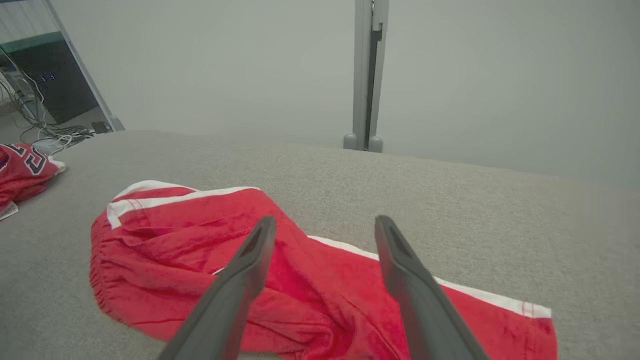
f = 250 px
1. From this vantage point, how far off is the point at (357, 27) in centimetres? Round it. Reply in plain English.
The point at (357, 27) sits about 54 cm away.
2. From this vantage point, how far off is the point at (97, 92) in centimetres? Round it. Reply in plain English.
The point at (97, 92) sits about 93 cm away.
3. From this vantage point, how far off is the point at (560, 108) in centimetres? Round it. Reply in plain English.
The point at (560, 108) sits about 50 cm away.
4. From this vantage point, how far off is the point at (61, 328) in centimetres? Round it. Reply in plain English.
The point at (61, 328) sits about 19 cm away.
5. From this vantage point, how far off is the point at (327, 47) in centimetres? Round it. Reply in plain English.
The point at (327, 47) sits about 59 cm away.
6. From this vantage point, how far off is the point at (448, 212) in centimetres? Round it. Reply in plain English.
The point at (448, 212) sits about 26 cm away.
7. Distance of the point at (181, 176) from the lens in centimetres? Round it. Reply in plain English.
34 cm or so.
8. Calculate the distance from the point at (181, 176) to the point at (97, 92). Answer in centimetres. Round it. Reply in plain English.
Roughly 97 cm in a straight line.
